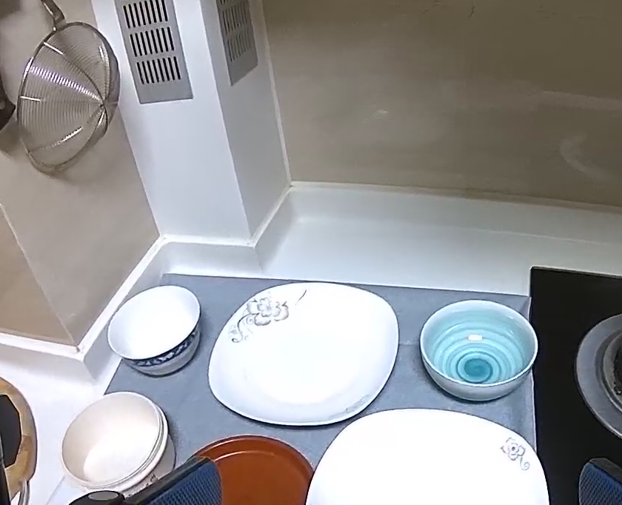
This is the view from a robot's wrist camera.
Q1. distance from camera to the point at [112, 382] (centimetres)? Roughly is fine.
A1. 64 centimetres.

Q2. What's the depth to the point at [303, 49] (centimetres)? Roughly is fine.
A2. 70 centimetres.

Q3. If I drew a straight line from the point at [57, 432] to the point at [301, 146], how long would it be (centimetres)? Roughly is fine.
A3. 50 centimetres.

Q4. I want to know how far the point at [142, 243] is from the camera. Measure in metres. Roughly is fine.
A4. 0.74 metres.

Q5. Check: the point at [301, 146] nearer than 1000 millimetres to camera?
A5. Yes.

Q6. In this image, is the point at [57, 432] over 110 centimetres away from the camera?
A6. No.

